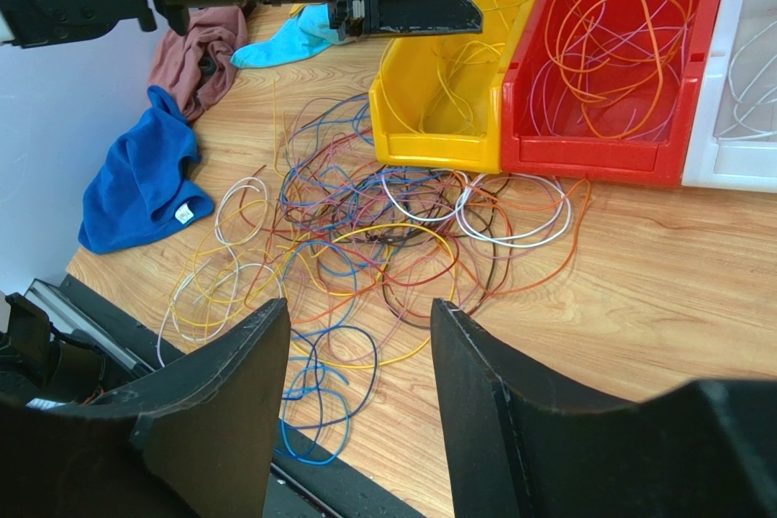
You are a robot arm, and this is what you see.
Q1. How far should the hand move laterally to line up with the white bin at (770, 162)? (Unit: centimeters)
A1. That's 24 cm right.

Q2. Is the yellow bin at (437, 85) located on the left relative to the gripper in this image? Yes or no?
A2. No.

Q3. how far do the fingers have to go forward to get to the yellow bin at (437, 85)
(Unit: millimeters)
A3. The yellow bin at (437, 85) is 352 mm ahead.

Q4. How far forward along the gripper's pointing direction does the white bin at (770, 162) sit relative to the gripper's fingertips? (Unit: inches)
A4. 5 in more.

